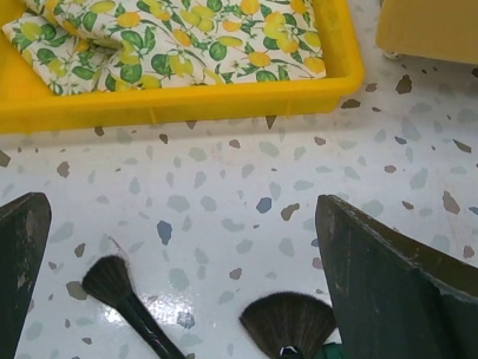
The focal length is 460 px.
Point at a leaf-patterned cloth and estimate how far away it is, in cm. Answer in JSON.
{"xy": [119, 19], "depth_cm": 42.7}
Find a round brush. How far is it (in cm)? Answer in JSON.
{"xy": [106, 281], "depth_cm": 36.4}
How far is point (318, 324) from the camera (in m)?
0.342
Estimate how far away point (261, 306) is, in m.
0.349
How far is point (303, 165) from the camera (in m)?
0.416
